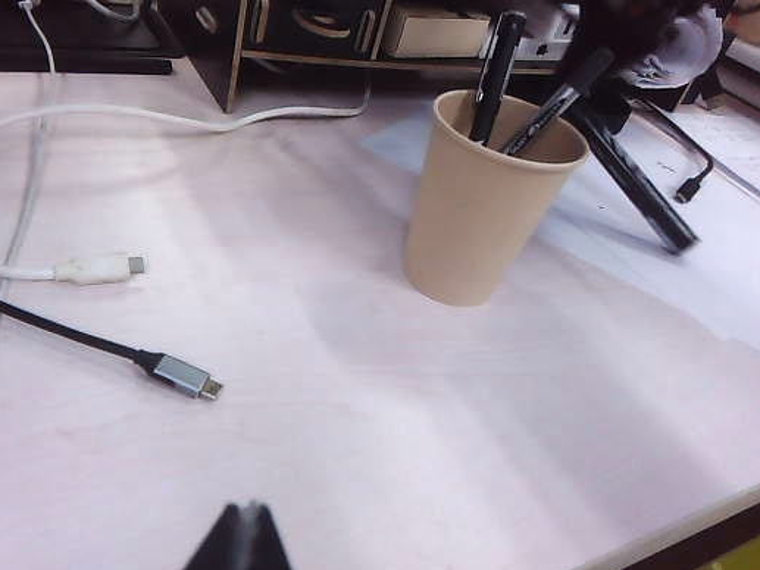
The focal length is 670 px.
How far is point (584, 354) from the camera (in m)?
0.343
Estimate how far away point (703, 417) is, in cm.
32.3
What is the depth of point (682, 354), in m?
0.360
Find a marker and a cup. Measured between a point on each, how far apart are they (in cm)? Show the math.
Marker: pixel (510, 27), depth ≈ 31.2 cm
Cup: pixel (484, 199), depth ≈ 30.5 cm
Offset in the image plane ≈ 8.2 cm
Depth offset = 31.2 - 30.5 = 0.7 cm
Distance = √(offset in the image plane² + depth offset²) = √(8.2² + 0.7²) = 8.2 cm
